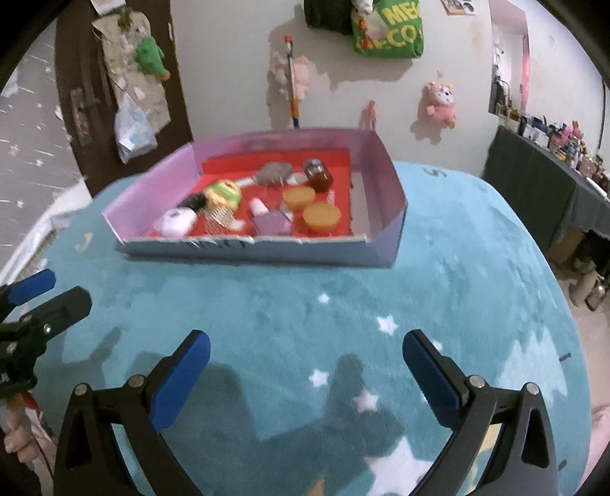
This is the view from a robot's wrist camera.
1. How far is the point at (192, 276) from me, looking through this camera (metres)? Number only.
0.209
2. am i right that the point at (141, 299) is further from camera than the point at (148, 204)
Yes or no?
No
3. I'd like the distance from the camera to the point at (138, 255). (in metres) Number only.
0.234
4. Find the distance between the point at (240, 300) and the camera. (in metres) Number only.
0.188
5. What depth does the camera see the point at (425, 366) at (metres)? Number only.
0.081
